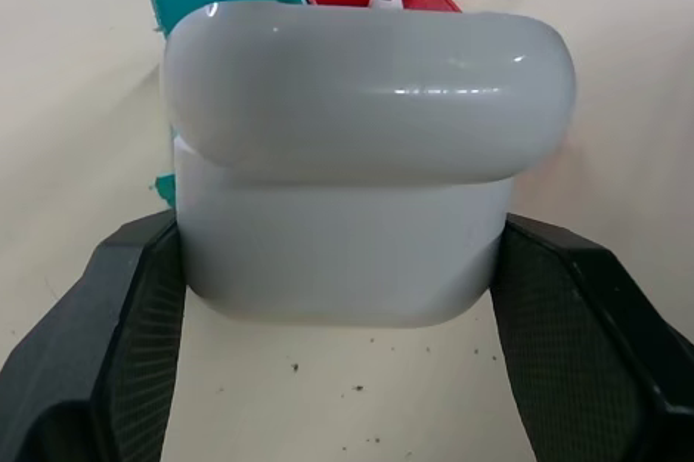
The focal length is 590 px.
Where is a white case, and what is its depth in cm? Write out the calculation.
Position in the image: (365, 183)
Endpoints: (174, 157), (518, 173)
Size in the image = sqrt((518 - 174)^2 + (173 - 157)^2) = 344 px
Physical size ≈ 5.0 cm
Distance = focal length * physical size / size in the image = 590 * 5.0 / 344 = 8.6 cm
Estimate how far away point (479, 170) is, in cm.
7.8
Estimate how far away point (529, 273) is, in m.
0.084
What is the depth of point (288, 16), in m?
0.076
